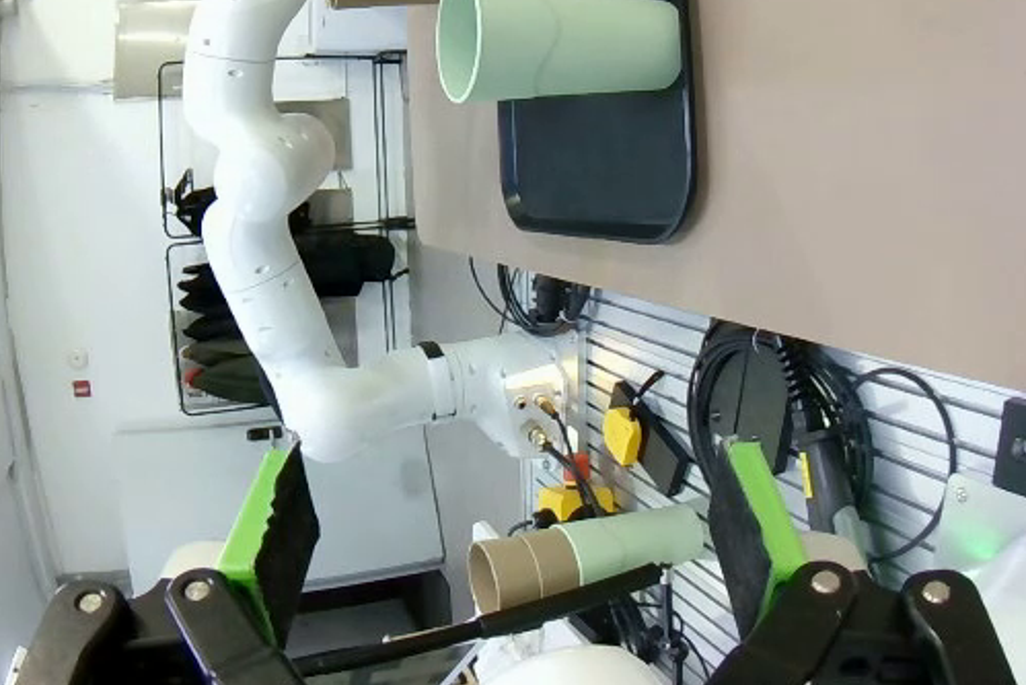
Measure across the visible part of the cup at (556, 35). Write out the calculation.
Real size ≈ 17.1 cm
Edge pixels: (436, 35), (681, 35)
Size in the image = 681 - 436 = 245 px
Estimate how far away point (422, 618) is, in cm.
479.7
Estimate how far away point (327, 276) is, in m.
3.942
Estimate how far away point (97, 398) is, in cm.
377.8
